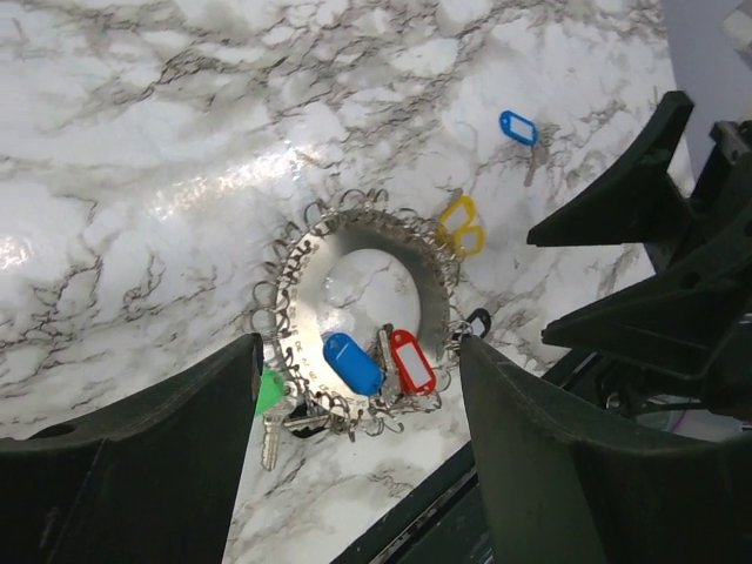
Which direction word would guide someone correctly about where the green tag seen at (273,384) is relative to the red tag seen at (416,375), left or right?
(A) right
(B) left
(B) left
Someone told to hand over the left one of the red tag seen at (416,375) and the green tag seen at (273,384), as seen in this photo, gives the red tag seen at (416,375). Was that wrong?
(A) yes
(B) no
(A) yes
